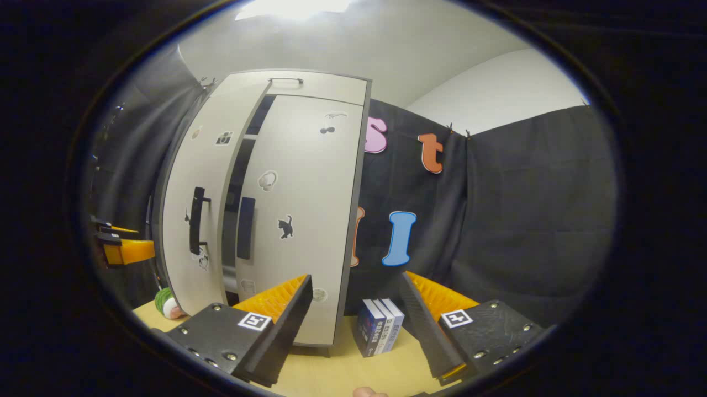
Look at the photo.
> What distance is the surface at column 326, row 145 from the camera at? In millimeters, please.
412 mm
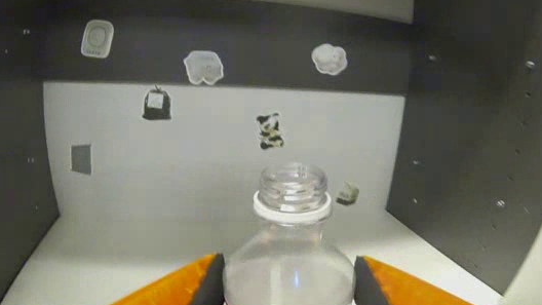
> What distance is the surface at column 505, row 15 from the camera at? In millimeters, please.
251 mm
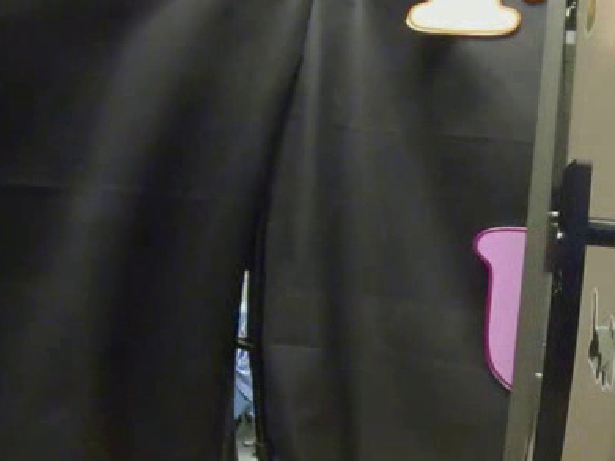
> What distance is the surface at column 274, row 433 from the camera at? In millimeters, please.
760 mm
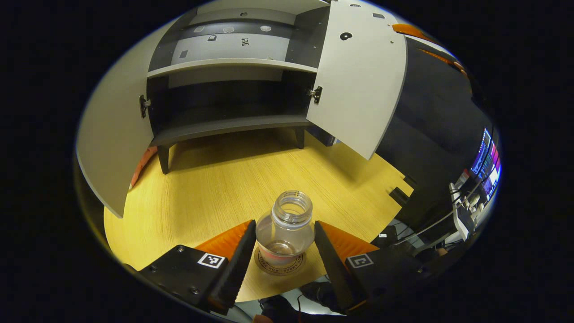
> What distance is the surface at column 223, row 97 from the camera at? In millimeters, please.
488 mm
